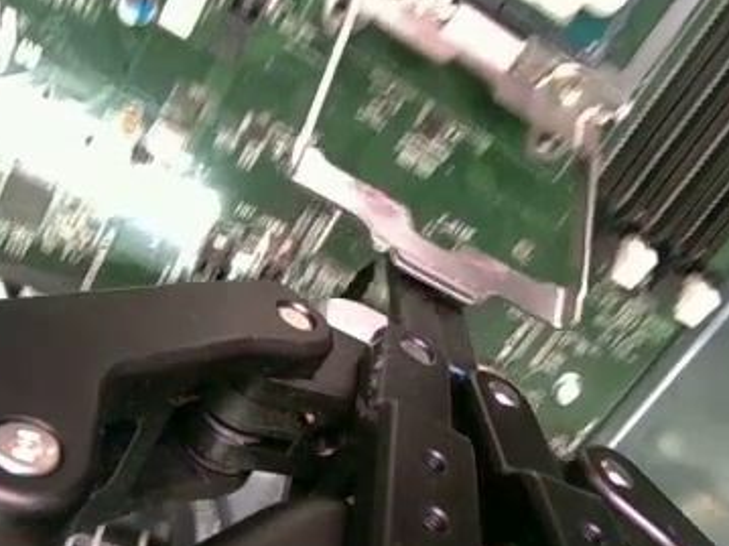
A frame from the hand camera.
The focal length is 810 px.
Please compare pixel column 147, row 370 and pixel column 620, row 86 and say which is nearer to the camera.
pixel column 147, row 370
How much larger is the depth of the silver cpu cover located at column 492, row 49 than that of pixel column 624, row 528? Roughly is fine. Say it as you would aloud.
seven centimetres
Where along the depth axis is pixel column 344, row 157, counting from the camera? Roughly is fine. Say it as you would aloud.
nineteen centimetres
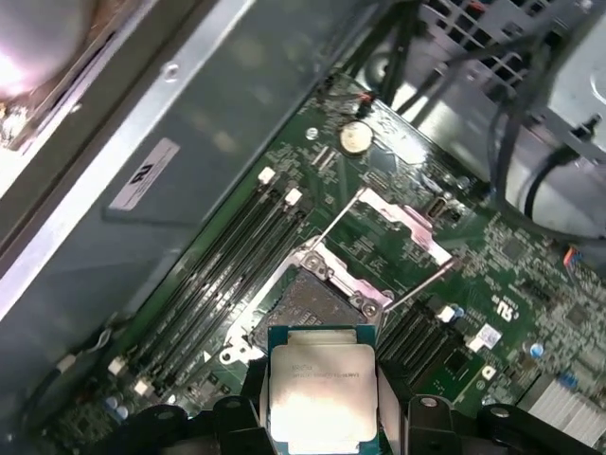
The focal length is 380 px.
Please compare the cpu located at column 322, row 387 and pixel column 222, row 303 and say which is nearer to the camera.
the cpu located at column 322, row 387
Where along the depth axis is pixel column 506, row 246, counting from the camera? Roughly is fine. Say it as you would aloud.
twenty-four centimetres
